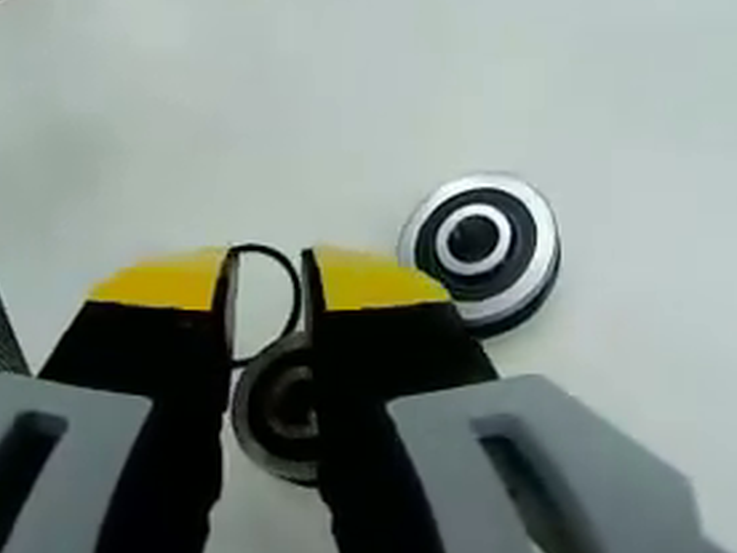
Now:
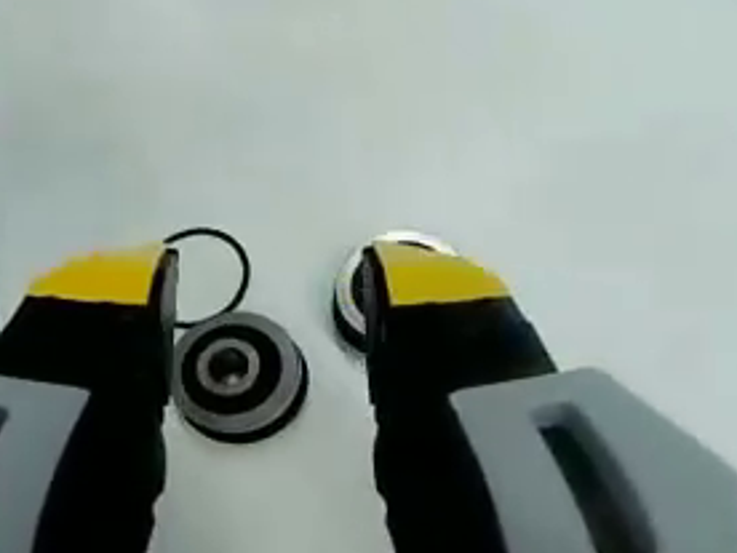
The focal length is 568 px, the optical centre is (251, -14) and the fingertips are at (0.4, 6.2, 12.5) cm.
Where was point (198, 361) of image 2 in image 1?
[266, 401]
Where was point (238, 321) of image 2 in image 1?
[301, 344]
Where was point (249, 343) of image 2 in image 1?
[313, 368]
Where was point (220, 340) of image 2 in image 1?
[286, 371]
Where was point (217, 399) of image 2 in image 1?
[287, 444]
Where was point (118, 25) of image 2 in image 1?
[103, 58]
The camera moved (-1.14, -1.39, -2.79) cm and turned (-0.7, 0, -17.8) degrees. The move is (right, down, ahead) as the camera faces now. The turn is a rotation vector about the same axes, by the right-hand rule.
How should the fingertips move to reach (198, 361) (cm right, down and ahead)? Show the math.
Match in image 1: (266, 401)
Lens distortion: too large to triangulate
Estimated depth ≈ 14.3 cm
Right of the camera ≈ -1.6 cm
Down from the camera ≈ 11.3 cm
From the fingertips = (right, down, depth) - fingertips = (-1.6, 11.3, 14.3) - (0.4, 6.2, 12.5) = (-2.0, 5.1, 1.8) cm
Would closing now pinch that exact spot? no
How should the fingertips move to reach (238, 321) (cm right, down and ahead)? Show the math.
Match in image 1: (301, 344)
Lens distortion: too large to triangulate
Estimated depth ≈ 15.5 cm
Right of the camera ≈ -0.4 cm
Down from the camera ≈ 10.5 cm
From the fingertips = (right, down, depth) - fingertips = (-0.4, 10.5, 15.5) - (0.4, 6.2, 12.5) = (-0.8, 4.3, 3.0) cm
Would closing now pinch that exact spot? no
